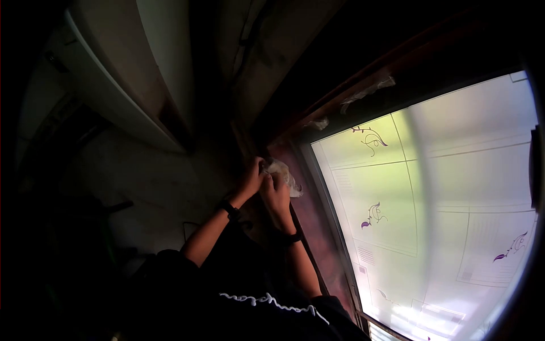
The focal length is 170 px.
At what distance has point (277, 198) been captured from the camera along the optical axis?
1.495 ft

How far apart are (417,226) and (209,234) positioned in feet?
1.555

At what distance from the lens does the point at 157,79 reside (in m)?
0.370

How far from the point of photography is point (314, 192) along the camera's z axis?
1.927 feet

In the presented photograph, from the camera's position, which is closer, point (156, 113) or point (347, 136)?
point (347, 136)

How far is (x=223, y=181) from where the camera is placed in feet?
4.486

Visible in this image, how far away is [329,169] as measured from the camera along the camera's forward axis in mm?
493

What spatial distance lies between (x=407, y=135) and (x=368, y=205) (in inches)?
8.37

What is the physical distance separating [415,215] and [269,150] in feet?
1.499

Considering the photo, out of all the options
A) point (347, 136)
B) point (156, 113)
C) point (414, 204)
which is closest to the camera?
point (414, 204)

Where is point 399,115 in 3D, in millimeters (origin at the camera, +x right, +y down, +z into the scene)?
(223, -96, 245)

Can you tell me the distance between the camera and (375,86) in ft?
0.748

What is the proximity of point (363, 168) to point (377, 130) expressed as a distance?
0.339 ft

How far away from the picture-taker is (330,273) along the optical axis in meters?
0.576

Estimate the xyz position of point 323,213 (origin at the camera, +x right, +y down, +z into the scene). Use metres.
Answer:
(0.165, 0.154, 0.580)

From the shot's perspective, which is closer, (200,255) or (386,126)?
(386,126)

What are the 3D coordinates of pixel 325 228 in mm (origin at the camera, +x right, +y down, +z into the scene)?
(176, 212, 577)

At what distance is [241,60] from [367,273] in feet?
2.512

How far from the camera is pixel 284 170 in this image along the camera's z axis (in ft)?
1.729

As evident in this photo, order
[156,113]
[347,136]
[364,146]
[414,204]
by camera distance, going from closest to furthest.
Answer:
[414,204], [364,146], [347,136], [156,113]

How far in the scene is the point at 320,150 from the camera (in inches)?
19.69

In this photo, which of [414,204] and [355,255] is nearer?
[414,204]

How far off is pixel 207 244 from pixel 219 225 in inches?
2.38
